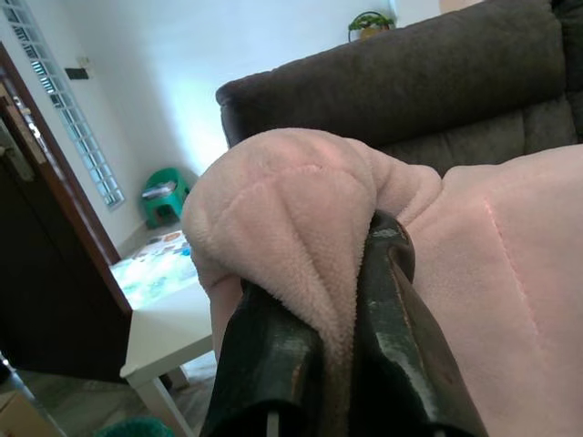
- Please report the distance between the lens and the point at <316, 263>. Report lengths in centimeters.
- 6.0 centimeters.
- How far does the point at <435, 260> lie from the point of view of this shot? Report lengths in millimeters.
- 98 millimeters.
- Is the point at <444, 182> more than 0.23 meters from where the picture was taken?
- No.
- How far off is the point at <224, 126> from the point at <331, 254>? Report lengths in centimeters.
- 78.0 centimeters.
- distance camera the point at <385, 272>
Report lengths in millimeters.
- 63 millimeters.
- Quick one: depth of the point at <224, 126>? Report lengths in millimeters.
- 797 millimeters.
